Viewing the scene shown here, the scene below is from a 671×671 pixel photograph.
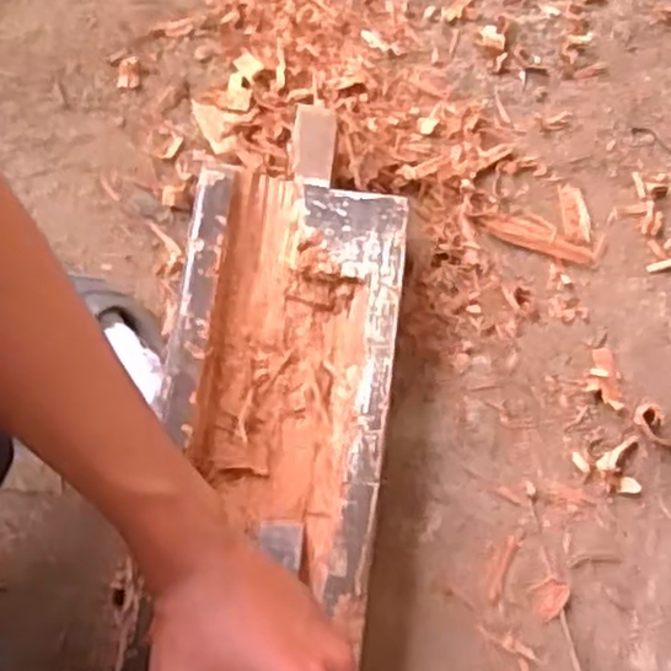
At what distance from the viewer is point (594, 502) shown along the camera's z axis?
1.769 ft

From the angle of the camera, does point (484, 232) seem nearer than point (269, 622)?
No

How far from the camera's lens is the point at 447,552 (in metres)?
0.549

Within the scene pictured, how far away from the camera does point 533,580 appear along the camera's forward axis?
0.537 metres

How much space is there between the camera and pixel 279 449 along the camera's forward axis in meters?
0.530

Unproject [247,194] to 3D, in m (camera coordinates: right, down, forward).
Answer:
(-0.055, -0.091, 0.539)

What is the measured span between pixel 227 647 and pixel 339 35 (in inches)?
16.44

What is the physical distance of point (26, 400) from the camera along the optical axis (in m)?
0.362

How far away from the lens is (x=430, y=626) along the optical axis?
54.5 centimetres

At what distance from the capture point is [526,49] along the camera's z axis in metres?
0.591

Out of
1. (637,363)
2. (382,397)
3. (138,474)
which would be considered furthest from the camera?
(637,363)

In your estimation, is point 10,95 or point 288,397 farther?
point 10,95

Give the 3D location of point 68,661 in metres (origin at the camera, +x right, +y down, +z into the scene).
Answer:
(-0.162, 0.199, 0.547)

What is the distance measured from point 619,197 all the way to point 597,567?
248 millimetres

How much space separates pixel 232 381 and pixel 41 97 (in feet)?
0.841

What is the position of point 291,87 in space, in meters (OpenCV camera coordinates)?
(-0.030, -0.177, 0.593)

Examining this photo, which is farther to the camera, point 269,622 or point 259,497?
point 259,497

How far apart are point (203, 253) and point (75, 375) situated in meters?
0.178

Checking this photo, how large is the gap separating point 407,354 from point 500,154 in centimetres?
15.6

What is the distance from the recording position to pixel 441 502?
0.545m

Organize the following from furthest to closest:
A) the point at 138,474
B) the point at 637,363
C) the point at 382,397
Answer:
the point at 637,363 > the point at 382,397 > the point at 138,474

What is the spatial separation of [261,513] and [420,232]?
21.2 centimetres

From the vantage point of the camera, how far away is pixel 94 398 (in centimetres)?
36.9
